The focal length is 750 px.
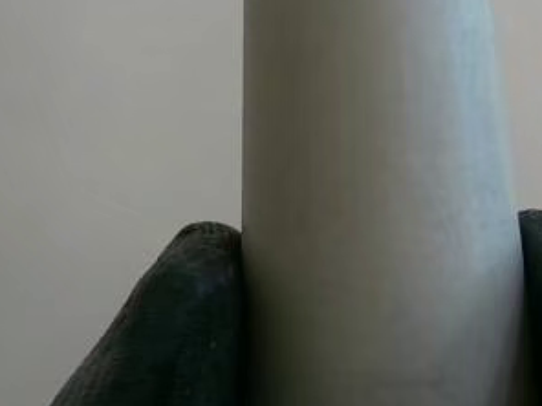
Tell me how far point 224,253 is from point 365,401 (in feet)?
0.079

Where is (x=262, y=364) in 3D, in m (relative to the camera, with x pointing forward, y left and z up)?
(0.084, 0.001, -0.018)

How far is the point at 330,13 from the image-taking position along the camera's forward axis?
0.084 meters

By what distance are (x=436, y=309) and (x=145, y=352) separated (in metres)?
0.029

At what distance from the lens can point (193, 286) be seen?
80 mm

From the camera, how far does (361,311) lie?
77 millimetres

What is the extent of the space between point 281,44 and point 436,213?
0.087ft

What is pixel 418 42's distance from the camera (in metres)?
0.082

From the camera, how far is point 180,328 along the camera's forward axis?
0.073m

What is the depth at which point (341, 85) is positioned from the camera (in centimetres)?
8.2

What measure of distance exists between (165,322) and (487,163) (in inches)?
1.54

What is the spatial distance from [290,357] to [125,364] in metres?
0.019

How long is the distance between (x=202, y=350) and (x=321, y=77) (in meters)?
0.032

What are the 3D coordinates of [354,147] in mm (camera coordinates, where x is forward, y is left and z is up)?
(81, -9, 6)

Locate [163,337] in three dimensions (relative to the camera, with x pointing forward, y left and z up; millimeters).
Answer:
(72, 10, -13)

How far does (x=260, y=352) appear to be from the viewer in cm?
8.4

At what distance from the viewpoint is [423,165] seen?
80mm

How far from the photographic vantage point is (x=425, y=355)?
75 mm
